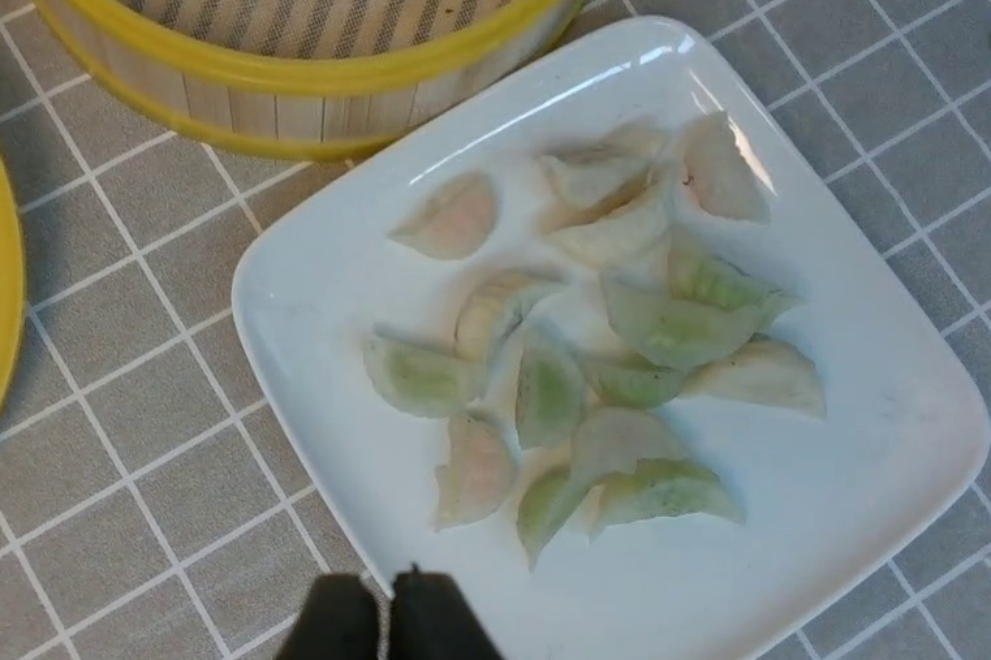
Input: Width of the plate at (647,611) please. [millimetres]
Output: I'd put it at 241 mm.
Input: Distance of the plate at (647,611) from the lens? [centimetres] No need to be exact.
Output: I'd say 45 cm.
